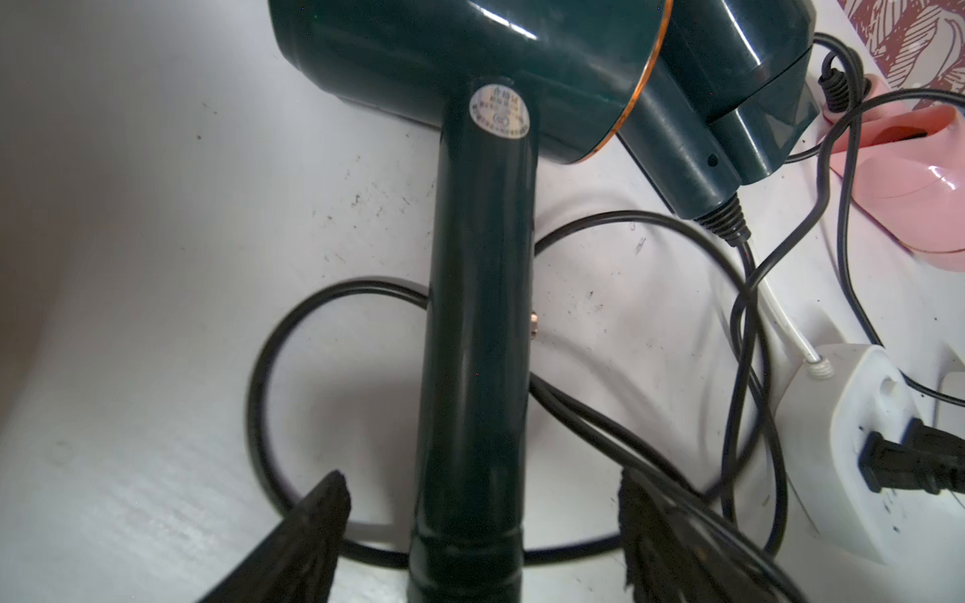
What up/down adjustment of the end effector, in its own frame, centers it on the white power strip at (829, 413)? 0.049 m down.
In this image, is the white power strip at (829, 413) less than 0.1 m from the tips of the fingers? No.
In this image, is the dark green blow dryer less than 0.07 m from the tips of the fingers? No.
